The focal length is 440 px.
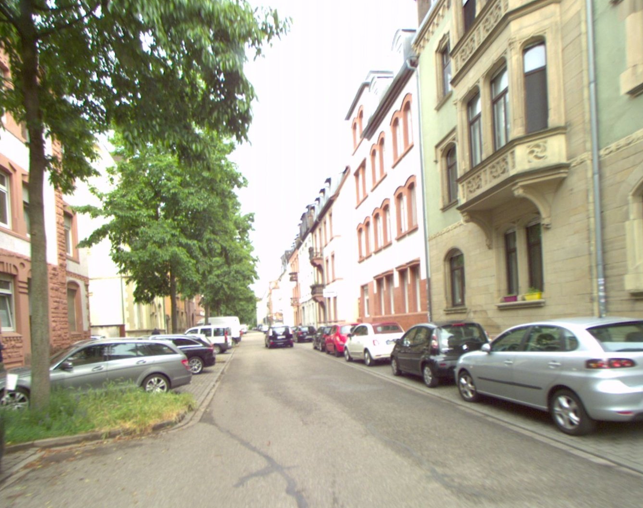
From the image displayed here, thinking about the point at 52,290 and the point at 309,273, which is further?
the point at 309,273

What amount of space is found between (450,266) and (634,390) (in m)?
11.5

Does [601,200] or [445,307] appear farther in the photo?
[445,307]

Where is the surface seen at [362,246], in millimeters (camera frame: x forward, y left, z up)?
(28410, -2418, 333)

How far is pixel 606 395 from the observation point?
16.5 feet

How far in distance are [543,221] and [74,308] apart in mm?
18754

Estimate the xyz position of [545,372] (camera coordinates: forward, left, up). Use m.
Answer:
(5.88, -2.95, -1.59)

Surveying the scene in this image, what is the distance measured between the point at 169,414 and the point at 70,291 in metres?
14.7

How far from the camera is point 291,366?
1696cm

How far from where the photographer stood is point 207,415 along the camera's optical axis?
8143 millimetres

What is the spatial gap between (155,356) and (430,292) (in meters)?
11.0

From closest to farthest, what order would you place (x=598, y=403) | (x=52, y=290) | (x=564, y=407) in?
(x=598, y=403), (x=564, y=407), (x=52, y=290)

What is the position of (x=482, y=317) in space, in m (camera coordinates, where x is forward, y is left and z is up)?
(13.39, -4.76, -1.95)

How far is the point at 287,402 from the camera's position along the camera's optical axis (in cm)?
911

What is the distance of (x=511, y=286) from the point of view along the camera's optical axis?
12.5 meters

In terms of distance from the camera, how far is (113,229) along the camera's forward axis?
19.1 metres

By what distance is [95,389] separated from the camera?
8306 mm

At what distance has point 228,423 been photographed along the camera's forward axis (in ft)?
23.9

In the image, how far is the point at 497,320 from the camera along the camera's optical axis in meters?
12.6

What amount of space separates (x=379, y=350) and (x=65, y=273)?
43.8ft

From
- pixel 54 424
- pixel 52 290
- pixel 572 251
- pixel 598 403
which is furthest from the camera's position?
pixel 52 290

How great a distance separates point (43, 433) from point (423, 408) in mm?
6429

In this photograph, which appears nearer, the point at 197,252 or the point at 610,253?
the point at 610,253
